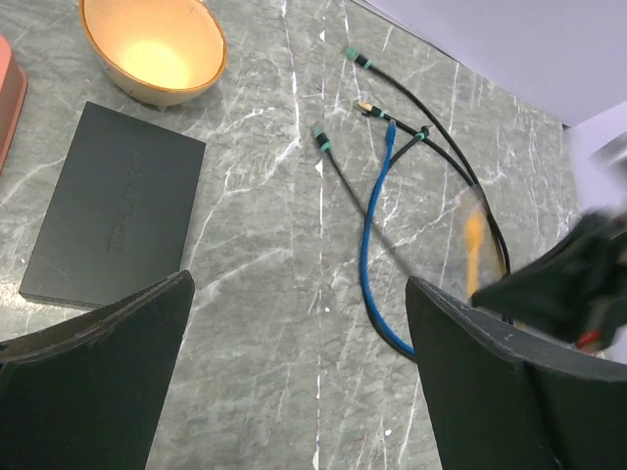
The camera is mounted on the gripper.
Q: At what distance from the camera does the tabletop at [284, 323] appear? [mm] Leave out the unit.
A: 369
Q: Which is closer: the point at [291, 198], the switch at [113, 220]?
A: switch at [113, 220]
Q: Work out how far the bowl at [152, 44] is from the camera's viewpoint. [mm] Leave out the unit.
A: 356
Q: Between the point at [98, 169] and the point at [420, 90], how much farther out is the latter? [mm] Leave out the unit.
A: 285
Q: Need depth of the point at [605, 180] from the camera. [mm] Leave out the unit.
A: 756
